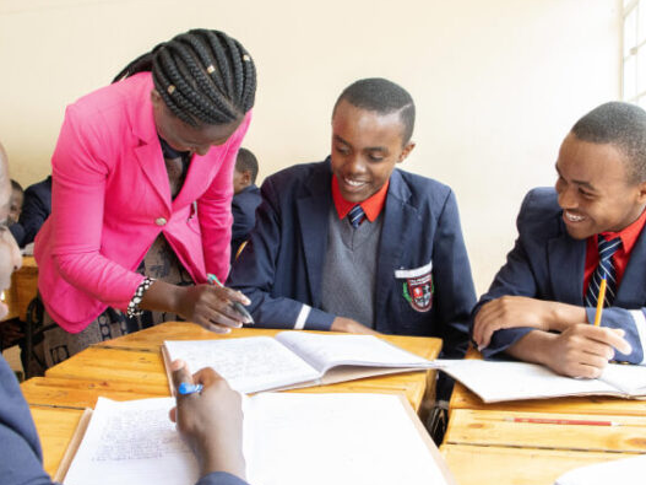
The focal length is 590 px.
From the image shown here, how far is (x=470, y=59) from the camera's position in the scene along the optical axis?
3243 millimetres

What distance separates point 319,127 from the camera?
355 cm

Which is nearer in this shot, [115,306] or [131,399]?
[131,399]

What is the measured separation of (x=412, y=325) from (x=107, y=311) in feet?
2.72

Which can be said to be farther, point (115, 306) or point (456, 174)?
point (456, 174)

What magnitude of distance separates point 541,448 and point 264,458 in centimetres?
37

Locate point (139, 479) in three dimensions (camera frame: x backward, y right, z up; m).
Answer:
(-0.70, -0.22, -0.28)

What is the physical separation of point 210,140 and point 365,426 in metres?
0.74

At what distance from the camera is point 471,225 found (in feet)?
11.1

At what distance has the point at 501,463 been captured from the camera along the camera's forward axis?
0.74 metres

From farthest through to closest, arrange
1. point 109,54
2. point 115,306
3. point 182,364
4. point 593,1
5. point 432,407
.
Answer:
1. point 109,54
2. point 593,1
3. point 115,306
4. point 432,407
5. point 182,364

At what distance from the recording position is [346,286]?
5.56ft

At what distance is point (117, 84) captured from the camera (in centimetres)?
145

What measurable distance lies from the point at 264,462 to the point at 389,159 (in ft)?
3.36

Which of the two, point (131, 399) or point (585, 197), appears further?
point (585, 197)

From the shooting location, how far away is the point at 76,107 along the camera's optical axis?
1348mm

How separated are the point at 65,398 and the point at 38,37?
3618 mm

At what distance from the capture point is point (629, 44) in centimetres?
291

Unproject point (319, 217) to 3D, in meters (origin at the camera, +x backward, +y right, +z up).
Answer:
(-1.68, -0.01, 0.07)

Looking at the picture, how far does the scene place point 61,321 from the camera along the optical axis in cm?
153

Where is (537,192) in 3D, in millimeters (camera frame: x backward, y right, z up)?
(-1520, 559, 131)

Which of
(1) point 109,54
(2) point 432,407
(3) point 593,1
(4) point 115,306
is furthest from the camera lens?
(1) point 109,54

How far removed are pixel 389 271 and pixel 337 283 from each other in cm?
16
